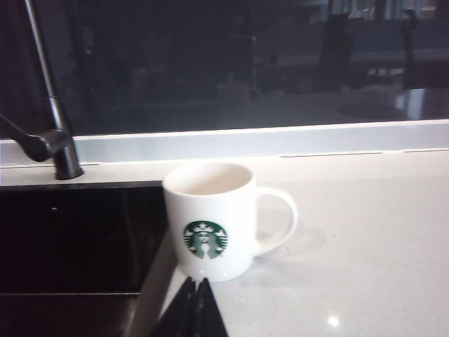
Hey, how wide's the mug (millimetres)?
roughly 116 mm
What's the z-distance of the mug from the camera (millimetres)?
roughly 269 mm
